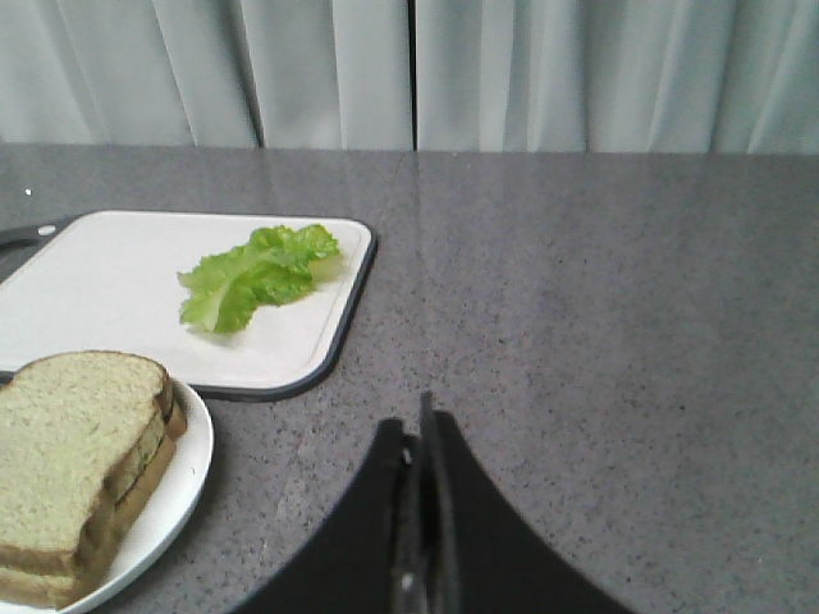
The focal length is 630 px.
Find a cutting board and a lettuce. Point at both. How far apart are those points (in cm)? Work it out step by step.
Cutting board: pixel (100, 288), depth ≈ 53.7 cm
Lettuce: pixel (265, 271), depth ≈ 51.1 cm
Offset across the image ≈ 14.5 cm
Depth offset = 53.7 - 51.1 = 2.6 cm
Straight-line distance = √(offset across the image² + depth offset²) = √(14.5² + 2.6²) = 14.7 cm
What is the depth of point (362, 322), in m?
0.490
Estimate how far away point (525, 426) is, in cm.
39.7
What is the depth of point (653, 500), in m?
0.349
